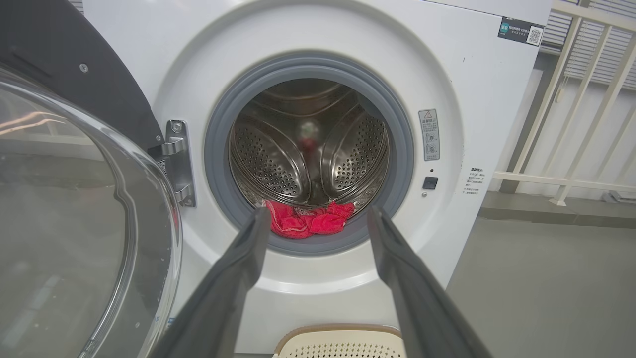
Measured from the camera, the surface at [503, 222] sits behind the surface at [485, 74] by 102.4 centimeters.
Measured from the camera, the clothes @ [305, 222] sits behind the surface at [172, 142] by 14.3 centimeters.
Measured from the camera, the surface at [231, 232] sits behind the surface at [179, 219] by 18.6 centimeters.
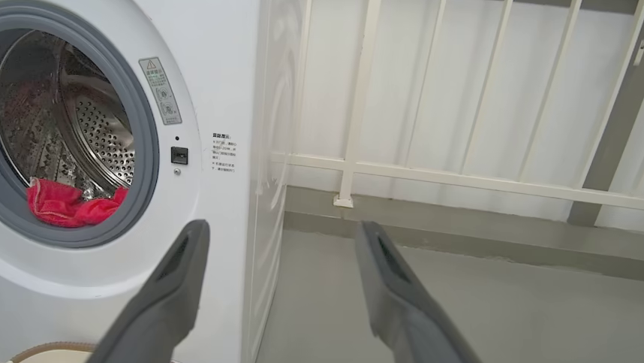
Measured from the camera, the white railing @ [466, 178] sits behind the white washing machine @ [212, 13] by 100.3 centimeters.
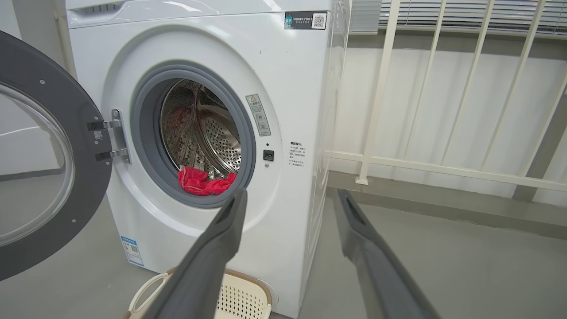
Measured from the camera, the cream railing @ [443, 168] sits behind the surface at [122, 307] by 55.5 centimeters.
